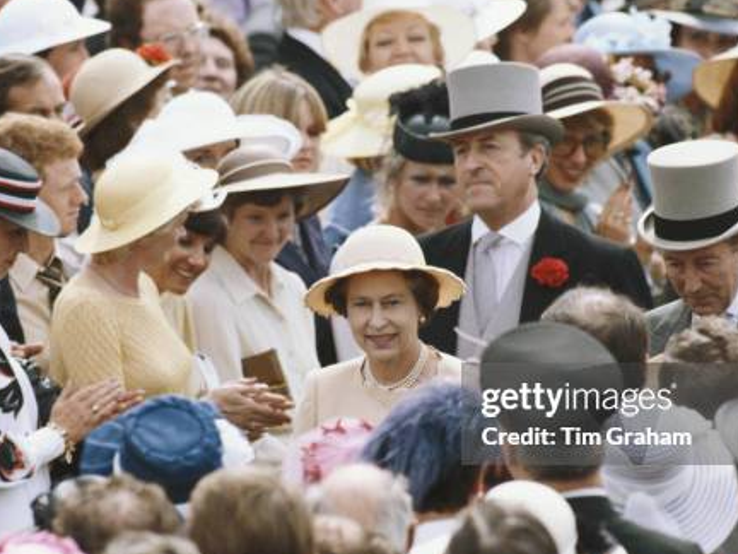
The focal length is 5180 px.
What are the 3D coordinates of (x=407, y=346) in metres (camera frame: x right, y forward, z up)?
(0.12, 16.30, -0.22)

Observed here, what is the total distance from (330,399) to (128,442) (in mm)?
3763

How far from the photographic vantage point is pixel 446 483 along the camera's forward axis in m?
12.8

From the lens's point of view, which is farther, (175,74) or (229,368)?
(175,74)

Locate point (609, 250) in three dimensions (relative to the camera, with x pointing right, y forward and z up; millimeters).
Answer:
(835, 18032, 92)

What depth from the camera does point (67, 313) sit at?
16.3 metres

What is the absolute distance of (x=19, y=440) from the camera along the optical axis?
1525cm

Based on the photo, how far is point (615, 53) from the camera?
23.5 m

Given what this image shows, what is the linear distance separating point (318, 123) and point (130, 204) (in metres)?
4.25

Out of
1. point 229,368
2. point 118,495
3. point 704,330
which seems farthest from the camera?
point 229,368

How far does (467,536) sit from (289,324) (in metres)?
7.40

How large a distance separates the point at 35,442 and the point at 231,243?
3134 mm

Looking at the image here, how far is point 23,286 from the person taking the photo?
17172 mm

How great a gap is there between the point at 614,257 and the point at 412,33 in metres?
5.15

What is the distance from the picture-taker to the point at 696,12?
24.9m

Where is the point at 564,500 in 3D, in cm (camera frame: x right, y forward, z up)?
(46, 1228, -53)

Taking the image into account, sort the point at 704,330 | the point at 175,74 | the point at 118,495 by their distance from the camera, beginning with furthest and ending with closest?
1. the point at 175,74
2. the point at 704,330
3. the point at 118,495

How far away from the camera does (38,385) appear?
1590 centimetres

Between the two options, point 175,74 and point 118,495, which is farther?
point 175,74

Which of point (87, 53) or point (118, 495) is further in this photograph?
point (87, 53)

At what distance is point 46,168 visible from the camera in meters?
17.3

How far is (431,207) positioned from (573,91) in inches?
36.6

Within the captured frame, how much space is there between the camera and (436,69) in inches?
852
